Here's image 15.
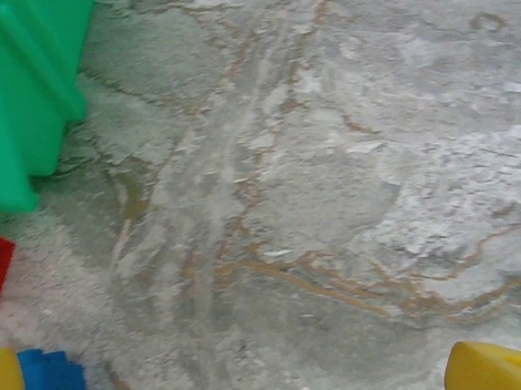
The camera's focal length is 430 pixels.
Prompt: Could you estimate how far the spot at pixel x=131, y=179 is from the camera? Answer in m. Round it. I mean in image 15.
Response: 0.19 m

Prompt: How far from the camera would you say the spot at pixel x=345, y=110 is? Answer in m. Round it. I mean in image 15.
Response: 0.19 m

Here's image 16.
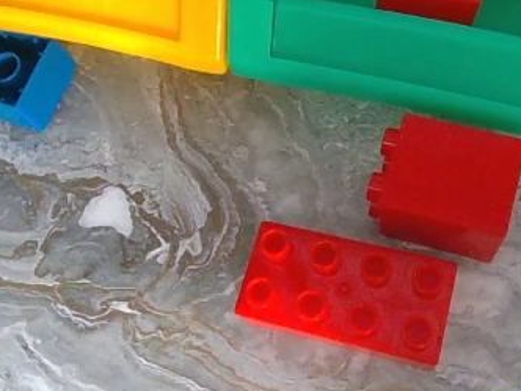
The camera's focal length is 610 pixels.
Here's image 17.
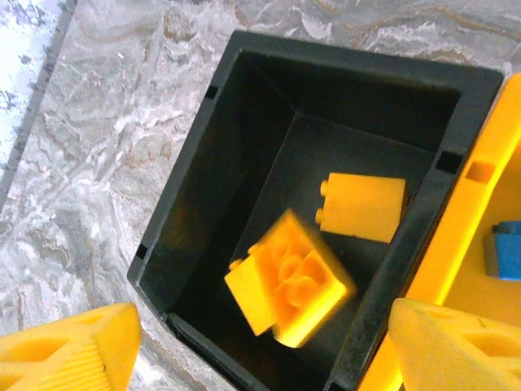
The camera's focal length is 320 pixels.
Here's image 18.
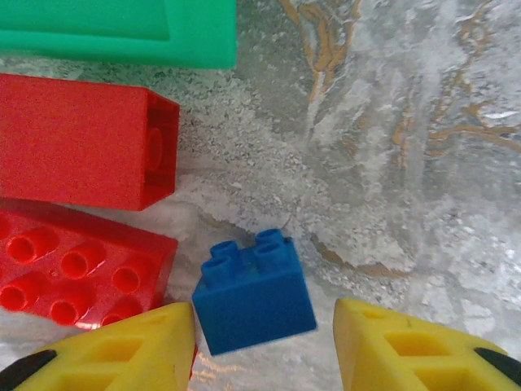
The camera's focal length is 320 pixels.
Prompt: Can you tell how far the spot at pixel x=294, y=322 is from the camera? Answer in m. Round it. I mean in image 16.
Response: 0.18 m

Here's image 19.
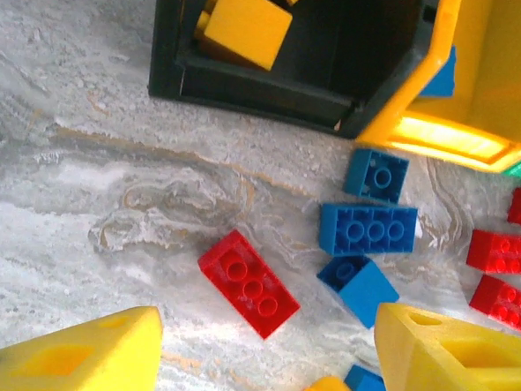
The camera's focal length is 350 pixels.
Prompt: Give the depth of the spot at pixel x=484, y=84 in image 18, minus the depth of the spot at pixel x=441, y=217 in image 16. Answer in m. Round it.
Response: -0.07 m

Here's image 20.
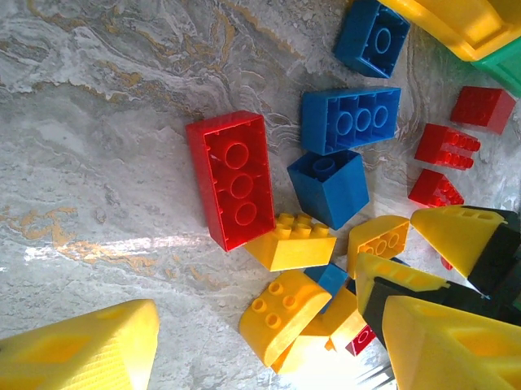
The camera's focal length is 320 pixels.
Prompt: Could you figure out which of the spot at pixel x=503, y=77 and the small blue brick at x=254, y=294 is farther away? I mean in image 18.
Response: The spot at pixel x=503, y=77

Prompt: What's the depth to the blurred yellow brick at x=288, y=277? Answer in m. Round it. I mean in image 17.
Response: 0.16 m

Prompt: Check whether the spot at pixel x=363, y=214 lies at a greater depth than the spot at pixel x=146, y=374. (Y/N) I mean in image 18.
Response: Y

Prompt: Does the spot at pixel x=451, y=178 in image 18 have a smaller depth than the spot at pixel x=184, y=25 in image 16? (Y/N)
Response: Y

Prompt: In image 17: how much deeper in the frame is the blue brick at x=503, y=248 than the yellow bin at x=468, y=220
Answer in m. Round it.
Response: 0.04 m

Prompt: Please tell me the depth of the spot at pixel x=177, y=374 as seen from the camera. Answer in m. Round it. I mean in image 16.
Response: 0.21 m

